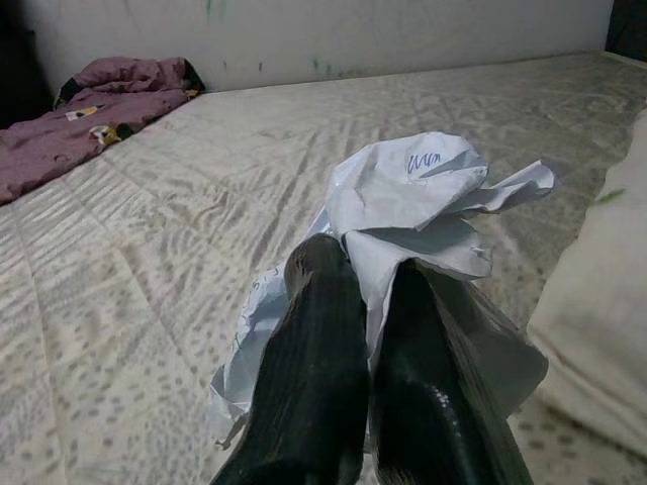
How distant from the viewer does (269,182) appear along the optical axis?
25.72 inches

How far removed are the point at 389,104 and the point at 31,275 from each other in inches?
30.59

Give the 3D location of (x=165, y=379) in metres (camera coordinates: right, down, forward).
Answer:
(-0.124, 0.110, 0.325)

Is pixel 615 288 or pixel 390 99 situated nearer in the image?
pixel 615 288

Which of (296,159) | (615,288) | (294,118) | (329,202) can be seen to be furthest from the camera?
(294,118)

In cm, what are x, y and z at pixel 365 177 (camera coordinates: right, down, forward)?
(1.1, -1.7, 11.1)

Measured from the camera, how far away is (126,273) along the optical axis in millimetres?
473

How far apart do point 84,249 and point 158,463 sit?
37.0cm

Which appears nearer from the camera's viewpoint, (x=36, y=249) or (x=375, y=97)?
(x=36, y=249)

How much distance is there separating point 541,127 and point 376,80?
1.998 ft

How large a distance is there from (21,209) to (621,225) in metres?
0.831

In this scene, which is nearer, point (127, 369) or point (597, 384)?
point (597, 384)

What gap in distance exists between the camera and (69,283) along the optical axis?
0.473 meters

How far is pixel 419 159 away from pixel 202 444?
25.0cm

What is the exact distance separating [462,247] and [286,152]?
705 mm

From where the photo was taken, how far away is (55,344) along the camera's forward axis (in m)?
0.382

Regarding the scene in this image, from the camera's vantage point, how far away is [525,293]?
363mm

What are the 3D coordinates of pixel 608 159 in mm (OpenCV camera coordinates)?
(400, -113, 581)

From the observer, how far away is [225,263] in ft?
1.517

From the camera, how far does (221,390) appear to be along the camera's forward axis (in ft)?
0.380

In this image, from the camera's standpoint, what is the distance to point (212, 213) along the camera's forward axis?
58.0 cm

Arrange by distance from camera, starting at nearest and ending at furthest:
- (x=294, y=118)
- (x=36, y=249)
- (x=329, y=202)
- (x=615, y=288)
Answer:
(x=329, y=202) → (x=615, y=288) → (x=36, y=249) → (x=294, y=118)

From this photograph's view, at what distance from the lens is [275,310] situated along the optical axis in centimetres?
11.2
